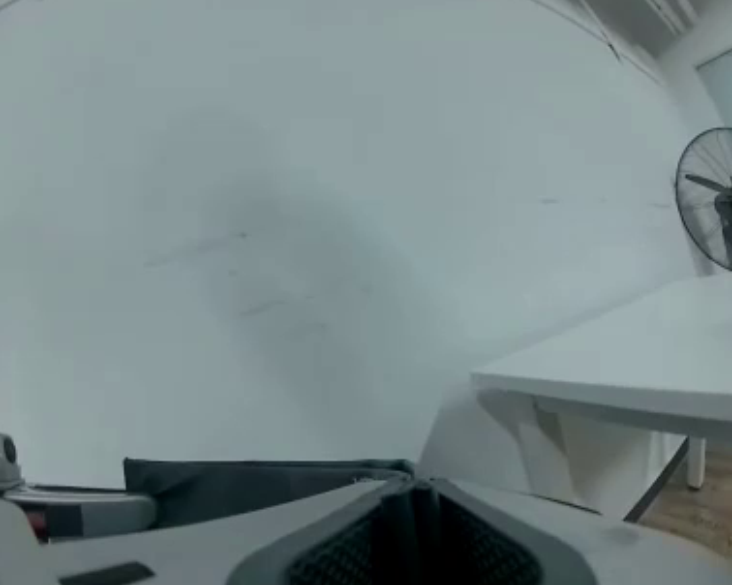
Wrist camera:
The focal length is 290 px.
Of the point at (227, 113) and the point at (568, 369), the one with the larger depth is the point at (227, 113).
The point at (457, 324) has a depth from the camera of 20.5 in.
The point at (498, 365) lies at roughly 17.5 in from the camera.
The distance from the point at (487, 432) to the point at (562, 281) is 16.4 in.
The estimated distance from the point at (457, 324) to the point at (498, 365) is 4.4 in.
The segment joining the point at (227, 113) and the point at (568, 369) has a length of 27.1 in.
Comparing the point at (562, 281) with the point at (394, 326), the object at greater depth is the point at (562, 281).
